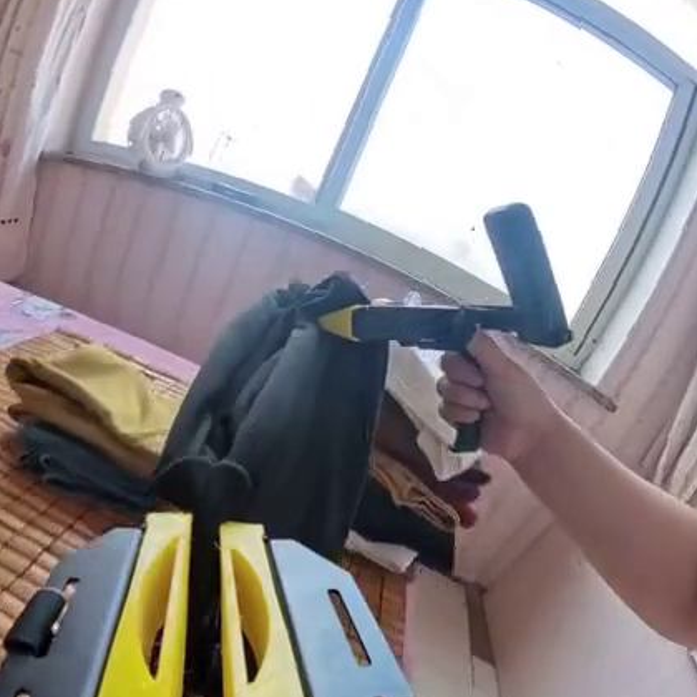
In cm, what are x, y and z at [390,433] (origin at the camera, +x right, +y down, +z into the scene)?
(5.8, 11.1, 63.1)

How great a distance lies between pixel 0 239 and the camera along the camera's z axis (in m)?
1.45

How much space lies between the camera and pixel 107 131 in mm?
1678

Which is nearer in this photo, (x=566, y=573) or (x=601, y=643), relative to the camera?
(x=601, y=643)

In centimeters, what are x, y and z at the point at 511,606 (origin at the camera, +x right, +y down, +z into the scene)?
(66.7, 89.6, 156.0)

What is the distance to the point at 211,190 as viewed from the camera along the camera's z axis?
1.62 meters

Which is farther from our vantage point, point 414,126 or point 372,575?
point 414,126

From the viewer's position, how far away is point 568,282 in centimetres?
170.9

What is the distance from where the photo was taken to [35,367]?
51.9 cm

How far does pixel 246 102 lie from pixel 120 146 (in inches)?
19.66

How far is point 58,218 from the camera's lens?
1.57 meters

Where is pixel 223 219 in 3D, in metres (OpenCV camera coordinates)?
(-0.398, -0.451, 1.577)

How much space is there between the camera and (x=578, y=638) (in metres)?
1.20

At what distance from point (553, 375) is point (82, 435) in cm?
150.3

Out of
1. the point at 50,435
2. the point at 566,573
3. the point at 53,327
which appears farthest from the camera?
the point at 566,573

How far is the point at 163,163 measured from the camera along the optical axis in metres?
1.56

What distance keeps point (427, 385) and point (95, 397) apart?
0.43 metres

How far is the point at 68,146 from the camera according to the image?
5.413 feet

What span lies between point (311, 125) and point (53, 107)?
0.93 metres

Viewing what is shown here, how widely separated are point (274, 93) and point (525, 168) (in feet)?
2.91

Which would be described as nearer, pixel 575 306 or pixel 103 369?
pixel 103 369

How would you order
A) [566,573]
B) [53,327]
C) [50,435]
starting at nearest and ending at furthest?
1. [50,435]
2. [53,327]
3. [566,573]

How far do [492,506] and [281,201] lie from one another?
132.4cm
